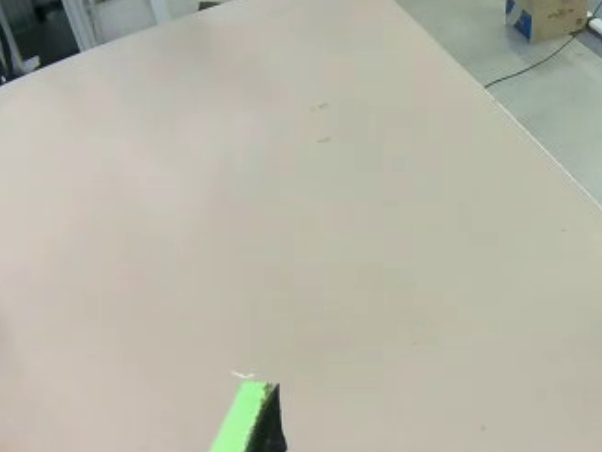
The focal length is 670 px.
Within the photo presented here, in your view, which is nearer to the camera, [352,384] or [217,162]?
[352,384]

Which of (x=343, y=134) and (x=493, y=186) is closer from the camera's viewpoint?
(x=493, y=186)

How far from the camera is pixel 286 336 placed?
54.4 centimetres

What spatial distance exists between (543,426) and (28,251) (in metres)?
0.53

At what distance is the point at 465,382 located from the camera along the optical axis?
0.48 meters

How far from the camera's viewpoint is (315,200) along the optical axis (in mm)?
644

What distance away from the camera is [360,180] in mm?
651

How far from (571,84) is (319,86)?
1.62 meters

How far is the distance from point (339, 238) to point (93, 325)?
24.0cm

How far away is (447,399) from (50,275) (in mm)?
403

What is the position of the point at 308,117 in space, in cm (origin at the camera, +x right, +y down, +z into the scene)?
(0.7, -11.9, 73.1)

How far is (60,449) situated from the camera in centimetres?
50.7

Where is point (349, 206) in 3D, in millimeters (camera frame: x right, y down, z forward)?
(45, -18, 631)

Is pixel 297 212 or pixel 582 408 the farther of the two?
pixel 297 212

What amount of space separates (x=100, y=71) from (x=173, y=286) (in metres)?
0.42

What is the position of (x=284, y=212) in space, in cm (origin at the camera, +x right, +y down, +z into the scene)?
(-1.6, -1.3, 64.1)

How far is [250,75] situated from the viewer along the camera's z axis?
81.3 cm

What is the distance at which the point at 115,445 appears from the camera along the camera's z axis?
50.2cm

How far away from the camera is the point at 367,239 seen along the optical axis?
598 mm

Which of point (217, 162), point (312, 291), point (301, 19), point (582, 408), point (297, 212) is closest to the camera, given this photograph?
point (582, 408)

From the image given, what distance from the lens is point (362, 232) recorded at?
0.61 metres

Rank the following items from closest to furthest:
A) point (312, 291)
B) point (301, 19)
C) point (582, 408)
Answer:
point (582, 408) < point (312, 291) < point (301, 19)

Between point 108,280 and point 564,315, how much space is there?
1.352ft
